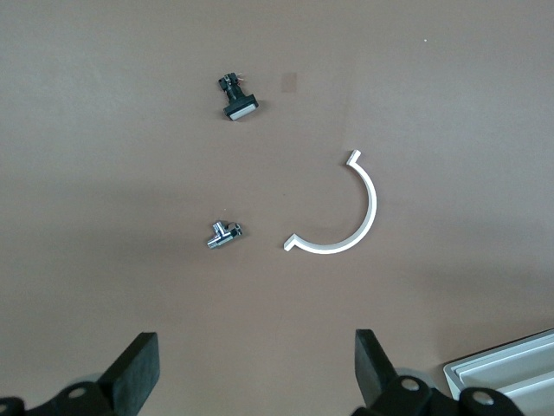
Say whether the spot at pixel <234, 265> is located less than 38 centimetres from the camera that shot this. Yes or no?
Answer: no
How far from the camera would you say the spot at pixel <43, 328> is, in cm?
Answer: 59.4
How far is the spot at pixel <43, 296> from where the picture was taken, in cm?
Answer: 58.3
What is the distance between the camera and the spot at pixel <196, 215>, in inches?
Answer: 21.9
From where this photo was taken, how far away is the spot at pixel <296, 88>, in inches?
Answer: 20.4
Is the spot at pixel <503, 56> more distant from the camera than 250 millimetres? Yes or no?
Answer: yes
